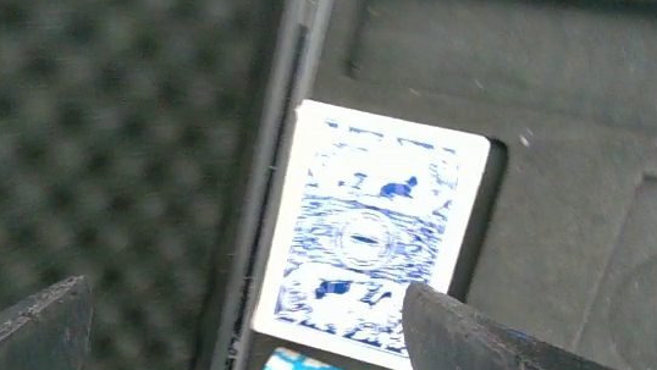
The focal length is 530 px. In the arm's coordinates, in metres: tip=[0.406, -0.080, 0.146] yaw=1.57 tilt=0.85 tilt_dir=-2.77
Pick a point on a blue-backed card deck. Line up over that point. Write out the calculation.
Blue-backed card deck: at (382, 176)
Where the gripper would land: (309, 259)
Offset right in the picture ≈ 0.028 m
Offset up in the picture ≈ 0.033 m
Picture right, in the arm's axes = (cos(yaw), sin(yaw)) = (cos(1.57), sin(1.57)) = (0.001, 1.000)
Picture up, in the arm's axes = (-sin(yaw), cos(yaw)) = (-1.000, 0.001)
Move = offset right · picture right + offset up · picture up = 0.028 · (0.001, 1.000) + 0.033 · (-1.000, 0.001) = (-0.033, 0.028) m
New position = tip + move = (0.406, -0.080) + (-0.033, 0.028) = (0.373, -0.052) m
Distance to move = √((-0.033)² + 0.028²) = 0.043 m
Lined up before moving (within 0.02 m)? 0.043 ≥ 0.02, so no
